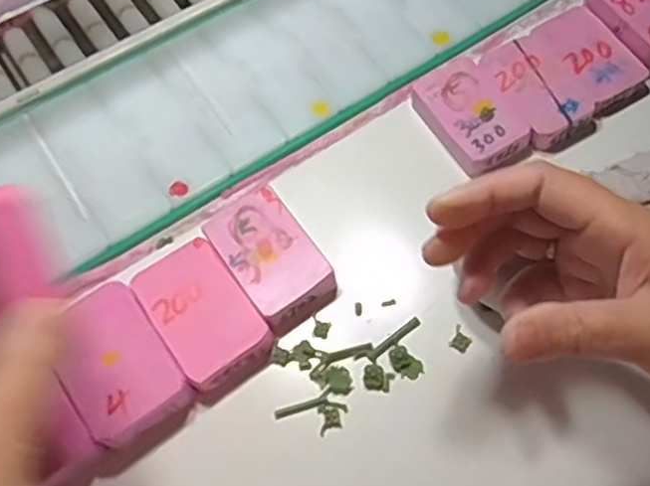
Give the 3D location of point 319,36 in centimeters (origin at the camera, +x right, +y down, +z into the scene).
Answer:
(-0.3, -13.5, 42.9)

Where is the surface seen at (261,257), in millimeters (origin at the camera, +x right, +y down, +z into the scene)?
(-32, 7, 356)

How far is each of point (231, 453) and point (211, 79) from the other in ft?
0.73

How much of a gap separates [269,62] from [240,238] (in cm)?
12.8

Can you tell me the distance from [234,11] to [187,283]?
19.8cm

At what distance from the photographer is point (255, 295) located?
0.35 m

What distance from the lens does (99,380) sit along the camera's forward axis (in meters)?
0.33

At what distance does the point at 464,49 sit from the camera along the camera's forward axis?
1.380ft

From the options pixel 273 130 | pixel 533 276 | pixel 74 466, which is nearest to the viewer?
pixel 533 276

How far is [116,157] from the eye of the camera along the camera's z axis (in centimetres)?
40.4

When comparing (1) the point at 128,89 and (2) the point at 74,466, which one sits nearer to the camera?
(2) the point at 74,466

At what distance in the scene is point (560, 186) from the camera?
24.3 cm

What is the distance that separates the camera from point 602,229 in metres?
0.23

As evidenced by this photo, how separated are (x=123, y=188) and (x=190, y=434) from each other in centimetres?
14.5

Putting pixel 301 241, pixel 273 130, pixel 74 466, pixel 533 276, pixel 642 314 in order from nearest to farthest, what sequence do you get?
pixel 642 314
pixel 533 276
pixel 74 466
pixel 301 241
pixel 273 130

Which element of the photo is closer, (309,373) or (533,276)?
(533,276)

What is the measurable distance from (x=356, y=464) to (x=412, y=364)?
0.181 ft

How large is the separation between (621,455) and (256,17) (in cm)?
34.1

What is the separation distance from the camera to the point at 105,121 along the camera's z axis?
1.365 feet

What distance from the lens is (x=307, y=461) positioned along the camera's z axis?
326 mm

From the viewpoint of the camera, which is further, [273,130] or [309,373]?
[273,130]

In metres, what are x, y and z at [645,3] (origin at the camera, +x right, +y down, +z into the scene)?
(0.203, -0.152, 0.390)

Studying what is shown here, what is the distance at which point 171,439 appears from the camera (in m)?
0.34
